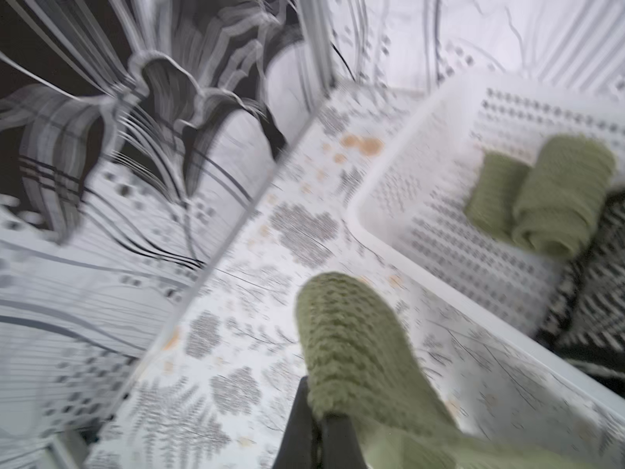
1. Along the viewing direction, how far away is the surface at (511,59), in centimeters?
39.0
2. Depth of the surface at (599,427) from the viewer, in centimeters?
25.0
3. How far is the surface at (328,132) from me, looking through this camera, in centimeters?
49.3
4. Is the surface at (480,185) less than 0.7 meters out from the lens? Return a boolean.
True
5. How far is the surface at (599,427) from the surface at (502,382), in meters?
0.082
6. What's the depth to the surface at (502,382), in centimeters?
28.2
